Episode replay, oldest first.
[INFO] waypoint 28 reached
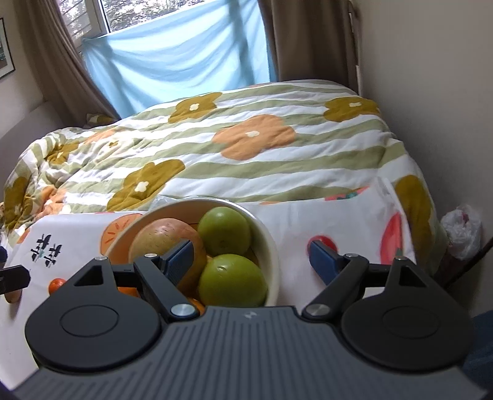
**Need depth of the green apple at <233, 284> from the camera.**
161 millimeters or so.

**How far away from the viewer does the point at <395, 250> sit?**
Looks like 175 millimeters.

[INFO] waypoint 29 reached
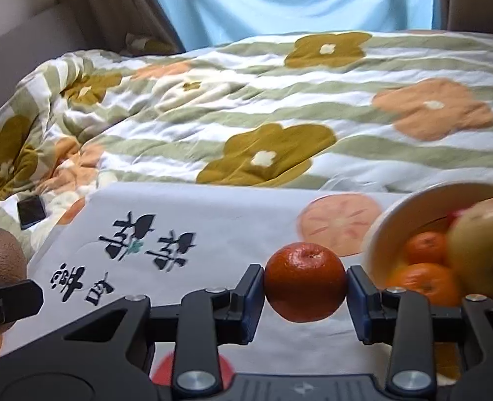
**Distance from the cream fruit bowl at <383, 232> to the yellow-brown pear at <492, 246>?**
Best guess: 99 millimeters.

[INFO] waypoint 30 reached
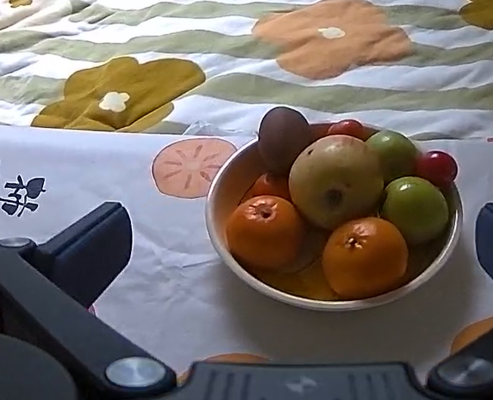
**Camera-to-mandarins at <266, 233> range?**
412 millimeters from the camera.

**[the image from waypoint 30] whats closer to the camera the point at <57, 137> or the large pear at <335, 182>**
Going with the large pear at <335, 182>.

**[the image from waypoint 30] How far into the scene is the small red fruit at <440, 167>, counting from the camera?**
The camera is 432 millimeters from the small red fruit at <440, 167>.

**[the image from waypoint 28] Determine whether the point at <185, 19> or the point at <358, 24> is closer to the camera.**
I'd say the point at <358, 24>.

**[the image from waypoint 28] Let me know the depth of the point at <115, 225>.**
314 millimeters.

